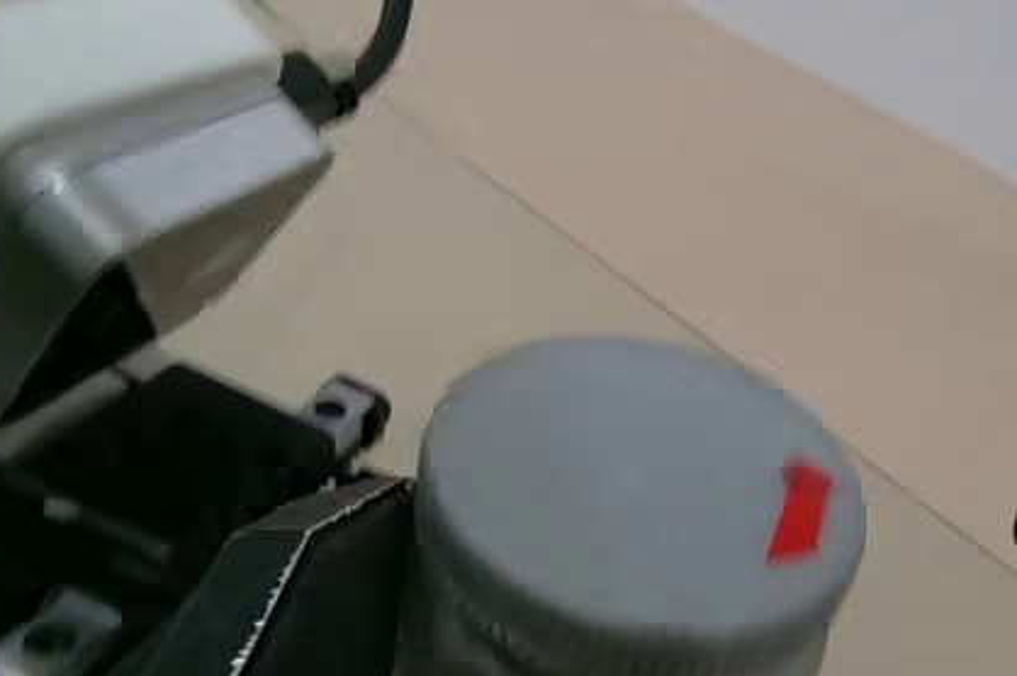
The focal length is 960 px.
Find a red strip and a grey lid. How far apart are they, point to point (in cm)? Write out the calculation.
Red strip: pixel (808, 482), depth ≈ 10.2 cm
Grey lid: pixel (604, 502), depth ≈ 9.4 cm
Offset across the image ≈ 2.1 cm
Depth offset = 10.2 - 9.4 = 0.8 cm
Distance = √(offset across the image² + depth offset²) = √(2.1² + 0.8²) = 2.2 cm
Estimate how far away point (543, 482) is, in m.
0.09
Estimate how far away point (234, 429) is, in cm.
15.9
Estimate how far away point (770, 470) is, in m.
0.10
